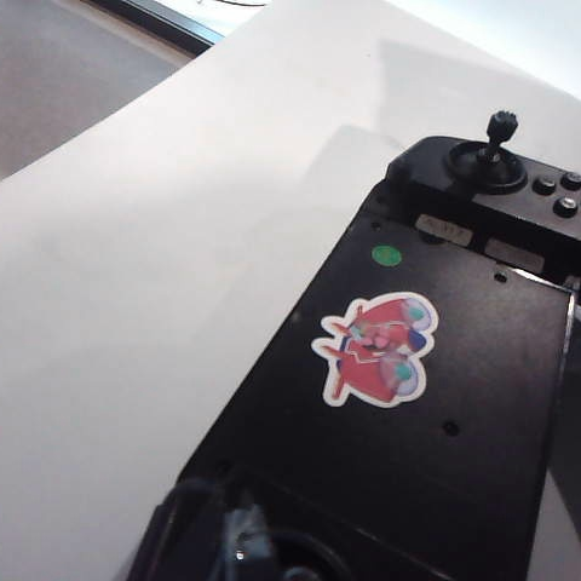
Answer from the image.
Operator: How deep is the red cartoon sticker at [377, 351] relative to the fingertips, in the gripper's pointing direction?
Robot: 6.9 centimetres.
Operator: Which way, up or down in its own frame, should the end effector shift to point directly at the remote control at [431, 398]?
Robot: Down.
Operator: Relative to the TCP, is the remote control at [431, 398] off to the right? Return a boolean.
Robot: True
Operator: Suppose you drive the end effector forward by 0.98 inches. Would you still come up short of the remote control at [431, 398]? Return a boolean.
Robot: True
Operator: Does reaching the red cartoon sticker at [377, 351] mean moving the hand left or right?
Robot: Right.
